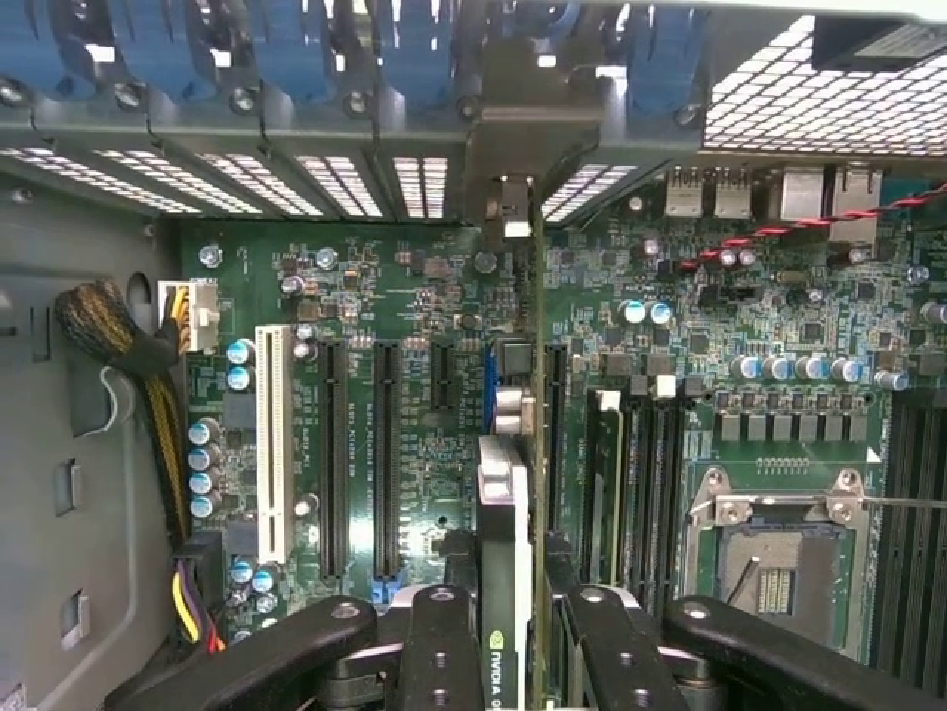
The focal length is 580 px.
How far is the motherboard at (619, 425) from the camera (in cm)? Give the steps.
Real size ≈ 27.5 cm
Edge pixels: (188, 411), (889, 434)
Size in the image = √((889 - 188)² + (434 - 411)²) = 701 px
Distance from the camera = focal length · real size / size in the image = 580 · 27.5 / 701 = 22.8 cm
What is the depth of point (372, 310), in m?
0.217
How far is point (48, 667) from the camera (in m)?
0.152
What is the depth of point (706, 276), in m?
0.221
